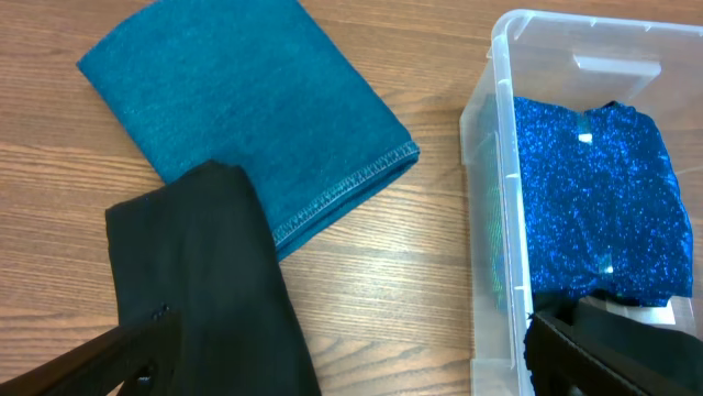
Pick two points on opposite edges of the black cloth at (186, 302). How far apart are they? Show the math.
Physical span ≈ 14.5 cm
Edge pixels: (121, 323), (280, 273)
Span in pixels = √((280 - 121)² + (323 - 273)²) = 167 px
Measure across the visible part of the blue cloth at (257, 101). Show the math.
Physical span ≈ 21.9 cm
Edge pixels: (165, 180), (329, 41)
Span in pixels = √((329 - 165)² + (180 - 41)²) = 215 px
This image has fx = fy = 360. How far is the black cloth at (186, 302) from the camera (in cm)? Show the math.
Depth = focal length × physical span / span in pixels = 360 × 14.5 / 167 = 31.3 cm
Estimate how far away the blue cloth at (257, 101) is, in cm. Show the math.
Depth = focal length × physical span / span in pixels = 360 × 21.9 / 215 = 36.7 cm
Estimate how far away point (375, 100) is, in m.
0.361
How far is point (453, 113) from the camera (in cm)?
42.5
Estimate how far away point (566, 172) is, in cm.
35.9
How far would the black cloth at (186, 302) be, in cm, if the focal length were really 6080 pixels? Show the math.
Depth = focal length × physical span / span in pixels = 6080 × 14.5 / 167 = 527.9 cm
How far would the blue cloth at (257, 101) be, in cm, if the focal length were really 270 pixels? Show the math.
Depth = focal length × physical span / span in pixels = 270 × 21.9 / 215 = 27.5 cm
